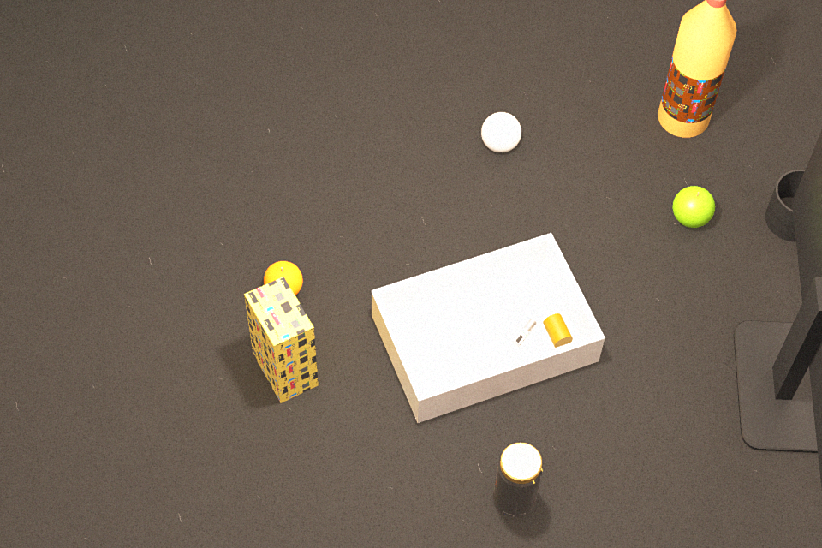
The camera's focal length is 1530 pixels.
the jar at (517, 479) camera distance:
2.1 metres
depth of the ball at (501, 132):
2.5 metres
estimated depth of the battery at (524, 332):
2.4 metres
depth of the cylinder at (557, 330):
2.4 metres
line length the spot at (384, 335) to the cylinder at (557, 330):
0.3 metres
